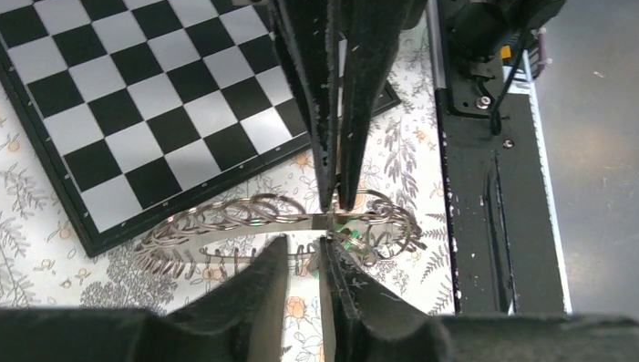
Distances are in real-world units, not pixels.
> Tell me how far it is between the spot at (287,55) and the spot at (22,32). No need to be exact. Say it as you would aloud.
Thirty-one centimetres
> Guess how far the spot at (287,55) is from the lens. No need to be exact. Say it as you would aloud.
Sixteen centimetres
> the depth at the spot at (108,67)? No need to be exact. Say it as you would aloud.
Thirty-four centimetres
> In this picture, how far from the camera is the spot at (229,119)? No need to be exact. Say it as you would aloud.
Thirty-five centimetres
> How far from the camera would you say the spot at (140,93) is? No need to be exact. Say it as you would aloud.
Thirty-four centimetres
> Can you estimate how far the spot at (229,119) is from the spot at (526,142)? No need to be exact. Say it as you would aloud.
Thirty-three centimetres
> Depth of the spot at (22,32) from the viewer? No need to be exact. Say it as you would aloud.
Thirty-three centimetres
